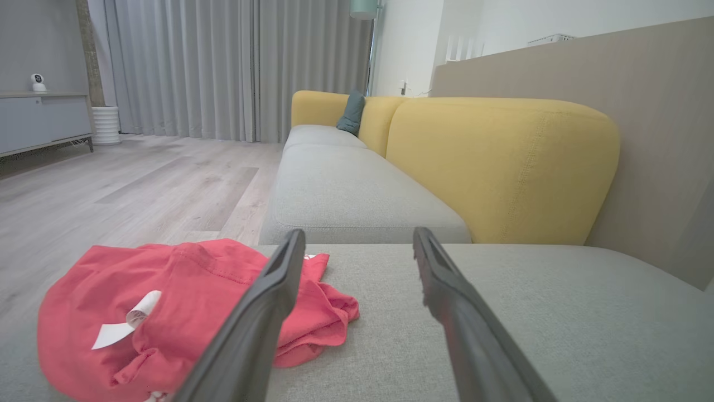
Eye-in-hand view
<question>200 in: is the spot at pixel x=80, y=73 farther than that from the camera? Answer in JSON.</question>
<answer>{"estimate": false}</answer>
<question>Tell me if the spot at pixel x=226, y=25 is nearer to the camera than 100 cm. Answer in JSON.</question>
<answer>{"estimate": false}</answer>
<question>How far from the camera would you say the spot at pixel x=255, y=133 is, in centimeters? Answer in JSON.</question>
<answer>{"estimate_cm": 354.3}</answer>
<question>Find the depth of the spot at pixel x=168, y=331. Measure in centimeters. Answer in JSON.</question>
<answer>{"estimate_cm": 20.4}</answer>
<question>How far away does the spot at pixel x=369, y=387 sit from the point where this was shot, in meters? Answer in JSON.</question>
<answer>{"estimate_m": 0.243}</answer>
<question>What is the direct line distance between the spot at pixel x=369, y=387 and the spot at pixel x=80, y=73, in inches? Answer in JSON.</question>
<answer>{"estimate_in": 149.9}</answer>
